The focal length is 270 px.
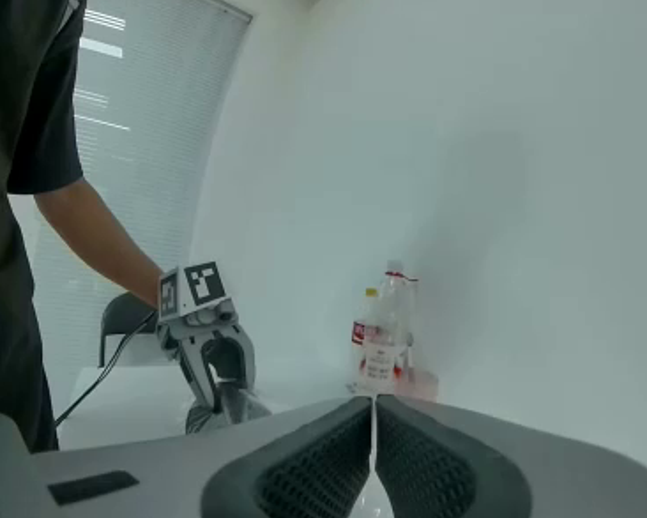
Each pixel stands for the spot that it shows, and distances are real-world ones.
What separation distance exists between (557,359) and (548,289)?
110mm

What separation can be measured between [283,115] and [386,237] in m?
0.713

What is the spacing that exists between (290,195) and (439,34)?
629mm

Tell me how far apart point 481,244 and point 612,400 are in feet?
1.064

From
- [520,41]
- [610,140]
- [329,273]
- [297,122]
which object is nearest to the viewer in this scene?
[610,140]

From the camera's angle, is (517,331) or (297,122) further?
(297,122)

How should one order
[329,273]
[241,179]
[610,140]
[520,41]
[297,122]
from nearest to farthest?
[610,140] < [520,41] < [329,273] < [297,122] < [241,179]

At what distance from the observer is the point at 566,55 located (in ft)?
0.926

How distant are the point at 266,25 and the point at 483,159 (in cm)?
170.2

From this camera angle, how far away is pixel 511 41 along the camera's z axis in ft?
1.206

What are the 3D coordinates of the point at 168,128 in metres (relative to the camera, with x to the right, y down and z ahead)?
(-0.788, -0.640, 1.214)

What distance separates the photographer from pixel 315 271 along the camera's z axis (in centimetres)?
73.9

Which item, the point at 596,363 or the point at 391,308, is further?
the point at 391,308

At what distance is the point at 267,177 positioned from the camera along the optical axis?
0.977 metres

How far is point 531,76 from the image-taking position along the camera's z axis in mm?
339

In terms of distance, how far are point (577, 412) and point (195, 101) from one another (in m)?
1.795

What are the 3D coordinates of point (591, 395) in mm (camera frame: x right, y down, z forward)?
(371, 199, 237)

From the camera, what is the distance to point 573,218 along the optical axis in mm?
287

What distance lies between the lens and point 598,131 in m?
0.254

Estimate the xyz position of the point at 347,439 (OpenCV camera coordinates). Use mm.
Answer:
(7, 66, 86)

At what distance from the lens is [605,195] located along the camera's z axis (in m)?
0.249

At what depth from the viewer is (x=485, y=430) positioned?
6.2 cm
